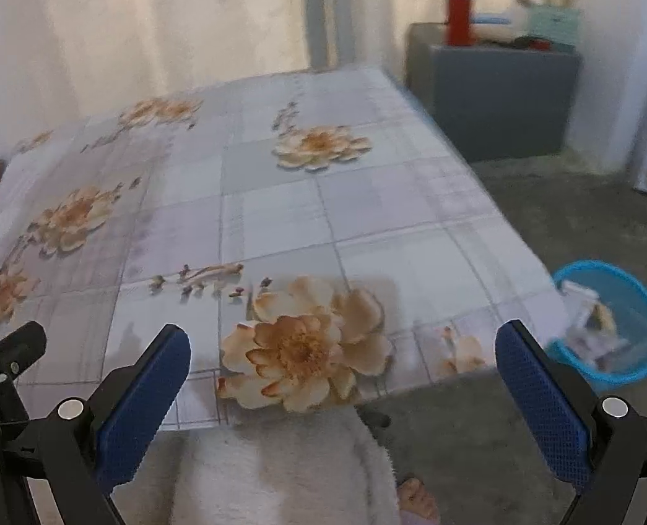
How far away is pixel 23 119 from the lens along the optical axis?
0.916m

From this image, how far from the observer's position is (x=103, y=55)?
0.882 m

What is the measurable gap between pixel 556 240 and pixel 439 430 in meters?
0.631

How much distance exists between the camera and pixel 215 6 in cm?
85.8

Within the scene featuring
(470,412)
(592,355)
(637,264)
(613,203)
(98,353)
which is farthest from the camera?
(613,203)

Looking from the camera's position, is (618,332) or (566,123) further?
(566,123)

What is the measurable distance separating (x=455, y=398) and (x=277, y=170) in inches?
20.85

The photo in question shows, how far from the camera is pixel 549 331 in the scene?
22.7 centimetres

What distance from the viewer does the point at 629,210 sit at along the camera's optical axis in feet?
3.139

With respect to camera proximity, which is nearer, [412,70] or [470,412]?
[470,412]

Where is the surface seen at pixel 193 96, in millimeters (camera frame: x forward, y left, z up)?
(540, 208, 256)

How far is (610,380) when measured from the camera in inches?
17.53

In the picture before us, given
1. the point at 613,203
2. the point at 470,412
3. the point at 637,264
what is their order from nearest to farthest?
the point at 470,412, the point at 637,264, the point at 613,203

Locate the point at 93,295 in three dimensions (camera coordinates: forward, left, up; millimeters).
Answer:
(277, 190, -31)

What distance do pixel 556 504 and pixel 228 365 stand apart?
0.624 meters

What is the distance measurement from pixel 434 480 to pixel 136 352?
0.533 m

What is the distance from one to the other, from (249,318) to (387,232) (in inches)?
5.04

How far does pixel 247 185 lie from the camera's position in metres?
0.363

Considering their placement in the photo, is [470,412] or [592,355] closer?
[592,355]

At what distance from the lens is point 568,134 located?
1.162 meters

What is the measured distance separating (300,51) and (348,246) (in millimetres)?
922

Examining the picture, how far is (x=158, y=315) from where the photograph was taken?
0.864ft

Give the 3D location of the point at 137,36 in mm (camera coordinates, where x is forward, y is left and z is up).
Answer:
(868, 545, 627)
